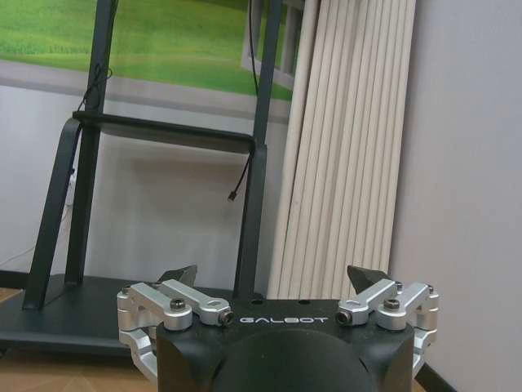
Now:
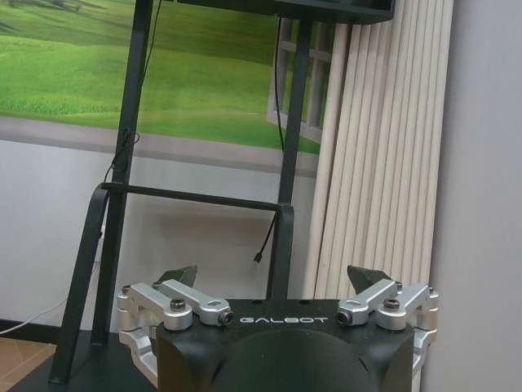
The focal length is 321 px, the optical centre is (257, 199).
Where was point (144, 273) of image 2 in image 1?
[118, 218]
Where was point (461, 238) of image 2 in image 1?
[422, 174]
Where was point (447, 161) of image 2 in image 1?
[412, 106]
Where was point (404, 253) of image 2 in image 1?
[371, 192]
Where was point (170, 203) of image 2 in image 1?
[144, 148]
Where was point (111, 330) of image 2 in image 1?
[86, 271]
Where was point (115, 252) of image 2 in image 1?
[88, 192]
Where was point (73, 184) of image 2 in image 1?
[42, 127]
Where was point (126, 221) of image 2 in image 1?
[99, 166]
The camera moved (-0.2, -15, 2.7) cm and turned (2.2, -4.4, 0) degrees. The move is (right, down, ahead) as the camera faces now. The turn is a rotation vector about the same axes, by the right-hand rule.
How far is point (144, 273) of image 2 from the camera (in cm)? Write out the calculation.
Same point in image 1: (118, 218)
Lens distortion: small
Without the rotation = (118, 218) rotated by (-2.2, 4.4, 0) degrees = (146, 230)
Parallax in y = 230 - 273 = -43 px
Pixels from centre = 230 - 199 = 31 px
Depth = (focal length · move down - pixels from centre · move ahead) / parallax = (321 · (-15) - 31 · 2.7) / (-43) = (-4815 - 83.7) / (-43) = -4898.7 / (-43) = 113.9 cm
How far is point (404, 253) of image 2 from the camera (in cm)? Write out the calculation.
Same point in image 1: (371, 192)
Lens distortion: small
Without the rotation = (371, 192) rotated by (-2.2, 4.4, 0) degrees = (400, 204)
Parallax in y = 204 - 253 = -49 px
Pixels from centre = 204 - 199 = 5 px
Depth = (focal length · move down - pixels from centre · move ahead) / parallax = (321 · (-15) - 5 · 2.7) / (-49) = (-4815 - 13.5) / (-49) = -4828.5 / (-49) = 98.5 cm
